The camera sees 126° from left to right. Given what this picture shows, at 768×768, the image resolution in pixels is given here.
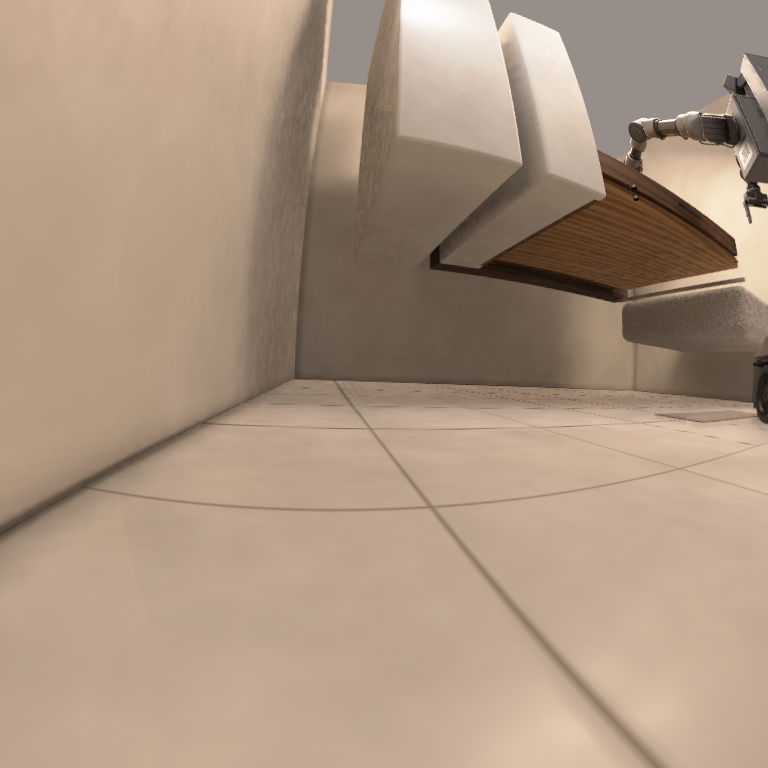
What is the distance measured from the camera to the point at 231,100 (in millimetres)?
370

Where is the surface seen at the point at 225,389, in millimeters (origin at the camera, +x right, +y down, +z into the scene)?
(-284, 10, 581)

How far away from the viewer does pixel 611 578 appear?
12.1 centimetres

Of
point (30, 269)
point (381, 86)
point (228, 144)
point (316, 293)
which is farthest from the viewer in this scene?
point (316, 293)

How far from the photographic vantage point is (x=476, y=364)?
233.5 centimetres

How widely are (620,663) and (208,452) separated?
0.363 meters

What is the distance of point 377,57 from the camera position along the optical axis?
45.76 inches

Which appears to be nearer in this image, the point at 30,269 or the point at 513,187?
the point at 30,269

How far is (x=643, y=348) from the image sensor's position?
2511 mm

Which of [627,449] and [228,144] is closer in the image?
[627,449]

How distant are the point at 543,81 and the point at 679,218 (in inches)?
28.02

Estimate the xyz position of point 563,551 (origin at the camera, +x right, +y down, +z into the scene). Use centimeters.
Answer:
(9.6, 9.0, 15.4)

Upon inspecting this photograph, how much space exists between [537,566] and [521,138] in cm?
113.1

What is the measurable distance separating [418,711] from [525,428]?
549 millimetres

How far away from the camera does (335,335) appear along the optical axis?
216.0 centimetres

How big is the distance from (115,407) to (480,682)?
0.990 feet

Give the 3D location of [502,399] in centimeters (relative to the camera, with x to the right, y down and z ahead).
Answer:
(41.9, 5.5, 118.2)

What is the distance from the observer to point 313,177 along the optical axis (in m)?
2.068

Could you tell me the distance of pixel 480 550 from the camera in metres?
0.164

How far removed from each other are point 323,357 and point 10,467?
2068mm

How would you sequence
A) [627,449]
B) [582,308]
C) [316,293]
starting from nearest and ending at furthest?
[627,449] < [316,293] < [582,308]

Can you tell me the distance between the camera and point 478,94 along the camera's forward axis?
67.7 cm
